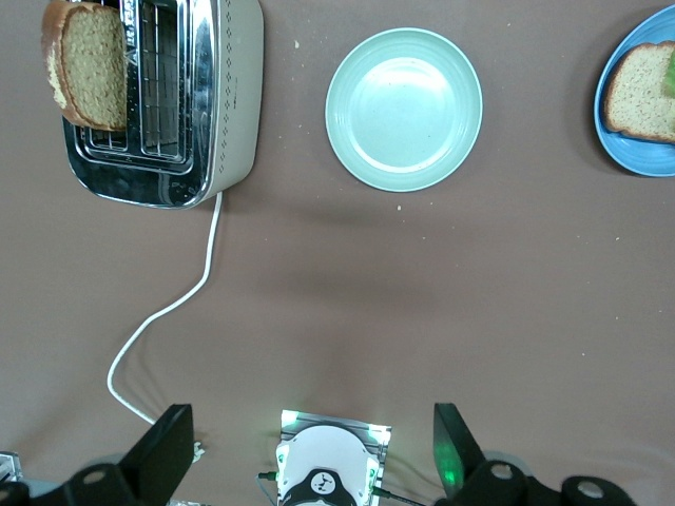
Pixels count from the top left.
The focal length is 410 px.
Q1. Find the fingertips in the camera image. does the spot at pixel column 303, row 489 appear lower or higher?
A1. lower

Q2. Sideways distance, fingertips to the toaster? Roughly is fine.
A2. left 141 mm

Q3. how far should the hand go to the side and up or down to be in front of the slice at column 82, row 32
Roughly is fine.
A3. left 209 mm, then up 237 mm

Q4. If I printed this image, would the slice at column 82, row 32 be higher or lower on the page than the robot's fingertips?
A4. higher

